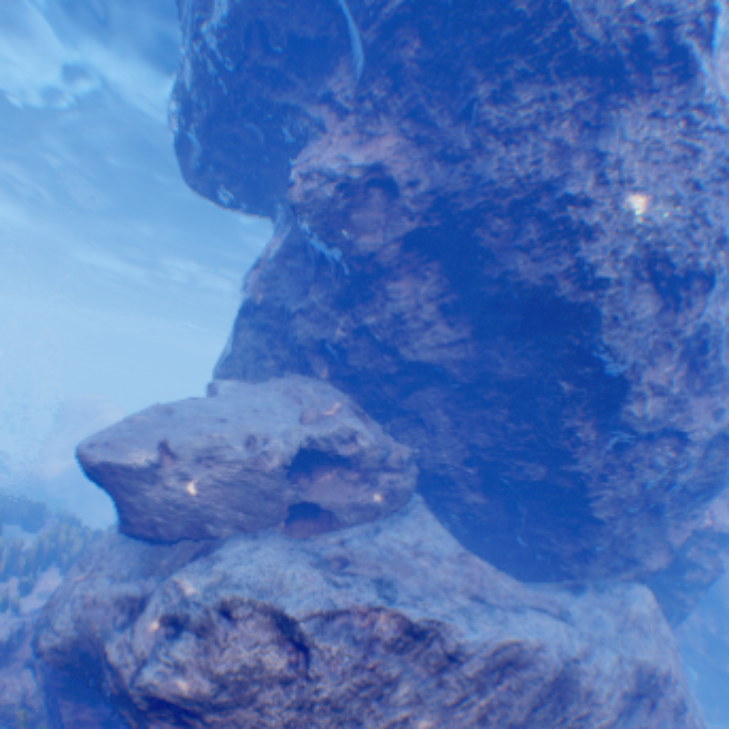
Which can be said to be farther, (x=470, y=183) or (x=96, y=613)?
(x=470, y=183)

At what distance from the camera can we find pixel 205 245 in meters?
29.6

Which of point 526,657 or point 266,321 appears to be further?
point 266,321

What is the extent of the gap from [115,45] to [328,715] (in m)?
15.6

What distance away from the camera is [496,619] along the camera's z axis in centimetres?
671

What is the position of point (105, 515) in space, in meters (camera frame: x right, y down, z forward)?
(-9.59, 5.61, 23.69)

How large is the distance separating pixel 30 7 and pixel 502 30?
40.3 feet

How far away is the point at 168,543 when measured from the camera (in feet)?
24.6

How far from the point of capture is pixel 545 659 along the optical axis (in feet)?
21.2

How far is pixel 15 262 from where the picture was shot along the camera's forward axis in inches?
1593

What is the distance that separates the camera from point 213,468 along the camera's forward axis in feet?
25.3

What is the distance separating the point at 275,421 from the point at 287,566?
2433mm

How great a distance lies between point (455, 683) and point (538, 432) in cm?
355

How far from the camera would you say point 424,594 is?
6.88 meters

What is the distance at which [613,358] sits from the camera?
7.68 m

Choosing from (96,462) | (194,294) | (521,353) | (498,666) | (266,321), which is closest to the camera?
(498,666)

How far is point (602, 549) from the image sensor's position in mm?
9109

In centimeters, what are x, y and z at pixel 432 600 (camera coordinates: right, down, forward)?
(68, 244, 676)

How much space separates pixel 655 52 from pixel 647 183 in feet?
4.10

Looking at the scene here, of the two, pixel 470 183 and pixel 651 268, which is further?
pixel 470 183

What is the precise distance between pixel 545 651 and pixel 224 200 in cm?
795

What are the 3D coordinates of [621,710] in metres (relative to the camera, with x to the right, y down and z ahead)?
(2.67, 3.65, 6.93)

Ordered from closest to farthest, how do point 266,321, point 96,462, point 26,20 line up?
point 96,462
point 266,321
point 26,20
